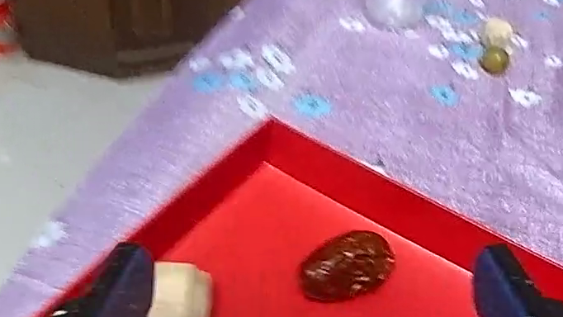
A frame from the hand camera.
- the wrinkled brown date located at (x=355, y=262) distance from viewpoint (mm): 221
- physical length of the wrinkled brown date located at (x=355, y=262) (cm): 4.5
